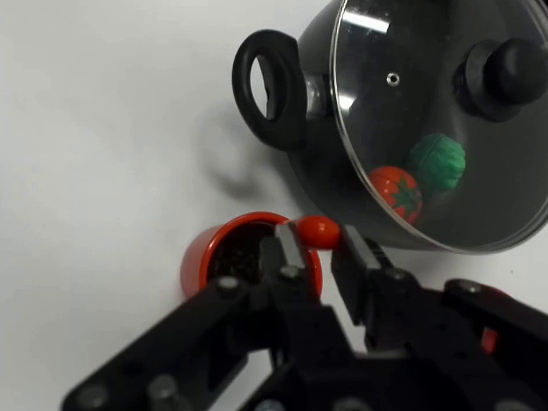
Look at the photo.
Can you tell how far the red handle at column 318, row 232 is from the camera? Approximately 16.5 centimeters.
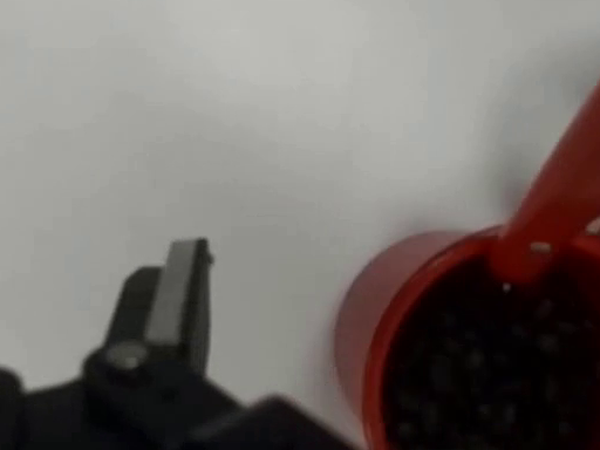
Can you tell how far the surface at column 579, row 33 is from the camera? Approximately 31.3 centimeters.
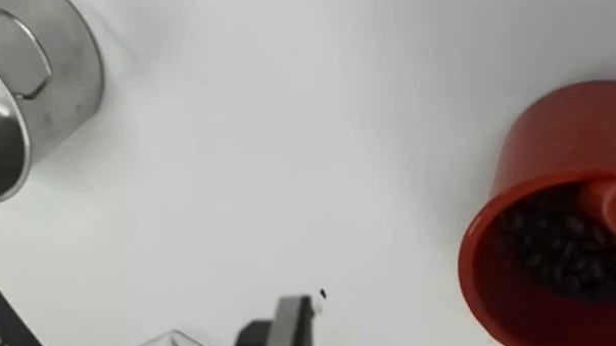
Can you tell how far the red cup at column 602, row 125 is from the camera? Approximately 25.7 centimeters.
